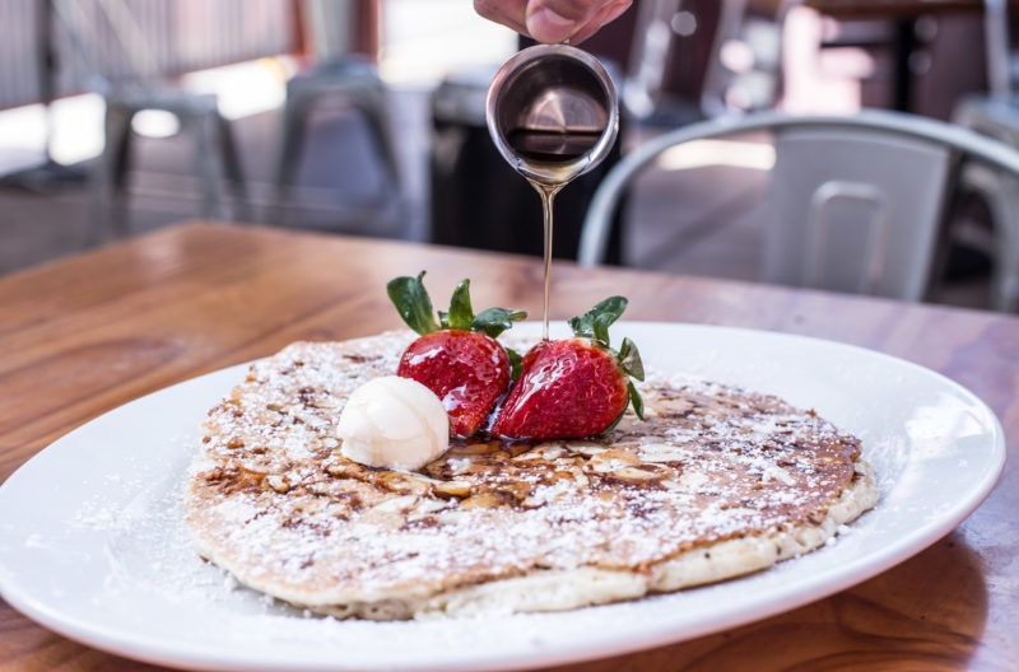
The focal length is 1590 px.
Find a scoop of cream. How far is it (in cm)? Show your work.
Pixel: (394, 424)
Opposite edges: (339, 421), (448, 427)
Span in pixels = sqrt((448 - 339)**2 + (427 - 421)**2) = 109 px
Actual span ~ 3.7 cm
Distance = focal length * actual span / span in pixels = 1590 * 3.7 / 109 = 54.0 cm
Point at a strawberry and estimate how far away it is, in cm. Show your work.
Pixel: (455, 351)
Opposite edges: (415, 278), (488, 415)
Span in pixels = sqrt((488 - 415)**2 + (415 - 278)**2) = 155 px
Actual span ~ 5.6 cm
Distance = focal length * actual span / span in pixels = 1590 * 5.6 / 155 = 57.4 cm
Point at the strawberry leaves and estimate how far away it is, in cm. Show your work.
Pixel: (451, 317)
Opposite edges: (386, 292), (525, 317)
Span in pixels = sqrt((525 - 386)**2 + (317 - 292)**2) = 141 px
Actual span ~ 5.2 cm
Distance = focal length * actual span / span in pixels = 1590 * 5.2 / 141 = 58.6 cm
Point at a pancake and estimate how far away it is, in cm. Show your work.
Pixel: (506, 495)
Opposite edges: (185, 495), (873, 495)
Span in pixels = 873 - 185 = 688 px
Actual span ~ 22.1 cm
Distance = focal length * actual span / span in pixels = 1590 * 22.1 / 688 = 51.1 cm
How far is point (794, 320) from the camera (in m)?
0.753
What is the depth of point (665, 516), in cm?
49.9
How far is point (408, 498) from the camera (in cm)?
51.6
